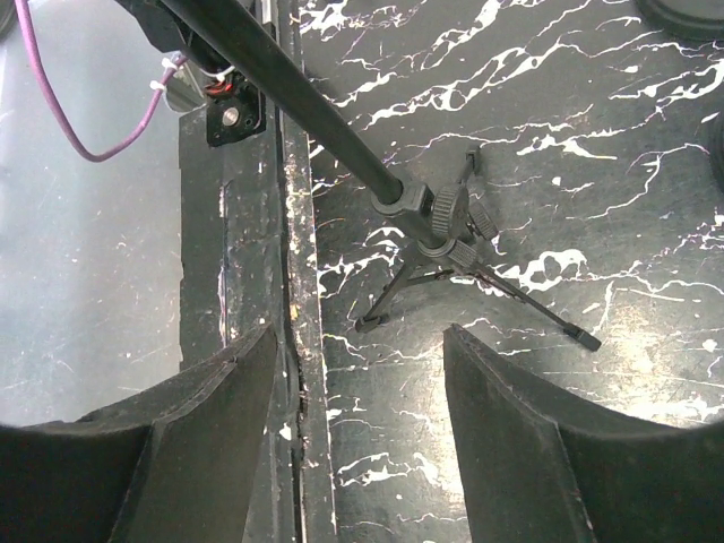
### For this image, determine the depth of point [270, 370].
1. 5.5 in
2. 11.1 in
1

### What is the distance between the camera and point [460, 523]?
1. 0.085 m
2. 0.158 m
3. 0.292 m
3

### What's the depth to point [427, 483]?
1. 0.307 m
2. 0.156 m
1

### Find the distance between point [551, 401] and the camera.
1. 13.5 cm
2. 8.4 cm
2

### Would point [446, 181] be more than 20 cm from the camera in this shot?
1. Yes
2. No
1

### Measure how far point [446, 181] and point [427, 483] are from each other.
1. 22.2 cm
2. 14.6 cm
1

